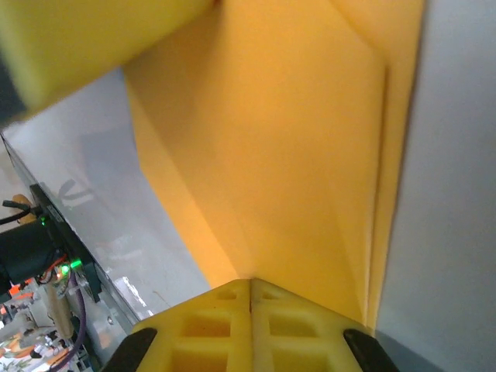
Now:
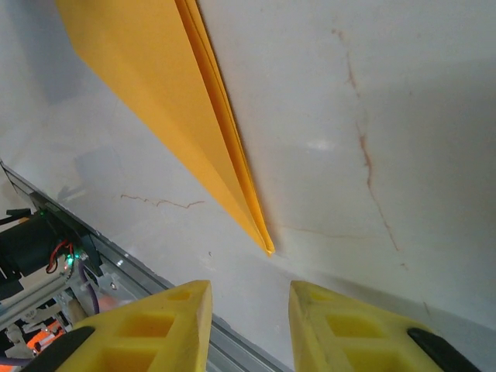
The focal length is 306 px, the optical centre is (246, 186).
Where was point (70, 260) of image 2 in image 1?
[66, 268]
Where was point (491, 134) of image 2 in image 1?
out of view
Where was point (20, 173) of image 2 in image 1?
[21, 158]
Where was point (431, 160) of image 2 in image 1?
out of view
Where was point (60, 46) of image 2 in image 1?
[125, 146]
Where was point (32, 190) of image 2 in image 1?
[34, 180]
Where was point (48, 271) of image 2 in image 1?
[40, 281]
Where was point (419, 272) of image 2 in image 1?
out of view
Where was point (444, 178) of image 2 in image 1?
out of view
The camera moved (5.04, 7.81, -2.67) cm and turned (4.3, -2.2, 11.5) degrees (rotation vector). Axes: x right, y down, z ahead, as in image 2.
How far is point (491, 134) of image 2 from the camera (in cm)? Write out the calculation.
In image 1: out of view, so can't triangulate
Depth ≈ 5.4 cm
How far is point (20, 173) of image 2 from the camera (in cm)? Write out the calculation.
In image 1: (21, 158)
Lens distortion: small
Corrected for the turn = (21, 158) rotated by (-4.3, 2.2, -11.5) degrees = (39, 224)
Disparity in y = 224 - 173 = 51 px
Pixels from centre = 224 - 186 = 38 px
Depth = (focal length * move down - pixels from centre * move ahead) / disparity = (306 * 7.81 - 38 * (-2.67)) / 51 = (2389.86 - (-101.46)) / 51 = 2491.32 / 51 = 48.8 cm
